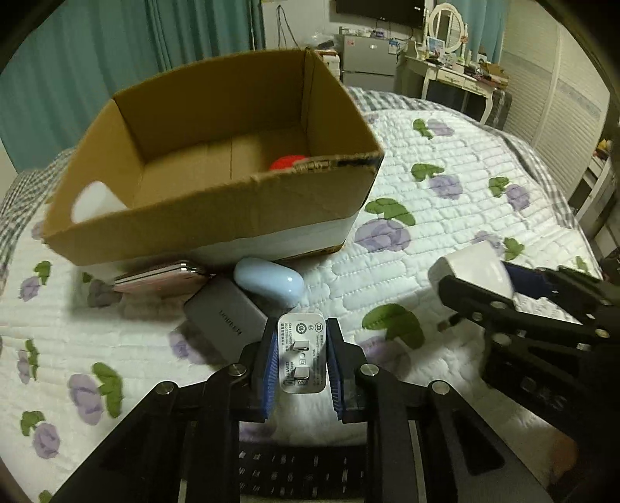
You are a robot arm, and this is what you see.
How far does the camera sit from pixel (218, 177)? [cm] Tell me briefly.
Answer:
Looks like 22.7 centimetres.
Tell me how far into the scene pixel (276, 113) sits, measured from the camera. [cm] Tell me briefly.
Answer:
Around 23.6 centimetres.
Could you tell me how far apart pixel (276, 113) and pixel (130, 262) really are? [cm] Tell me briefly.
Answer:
Around 22.3 centimetres.
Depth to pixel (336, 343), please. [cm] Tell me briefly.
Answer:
Somewhere near 9.4 centimetres.
